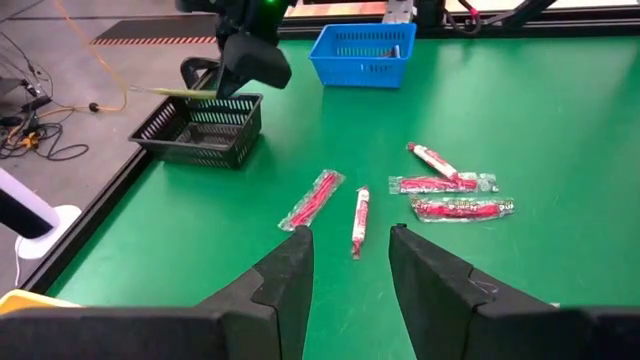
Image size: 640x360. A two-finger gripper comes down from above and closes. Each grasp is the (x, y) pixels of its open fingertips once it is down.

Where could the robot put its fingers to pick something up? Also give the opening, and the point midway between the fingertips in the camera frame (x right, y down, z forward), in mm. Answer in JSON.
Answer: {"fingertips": [[423, 172], [447, 158]], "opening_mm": 37, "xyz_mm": [133, -22, 382]}

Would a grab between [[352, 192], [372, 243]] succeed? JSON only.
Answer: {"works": false, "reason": "slips"}

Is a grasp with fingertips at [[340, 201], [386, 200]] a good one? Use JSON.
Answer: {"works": true}

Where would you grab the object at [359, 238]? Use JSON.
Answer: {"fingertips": [[346, 215], [377, 217]]}

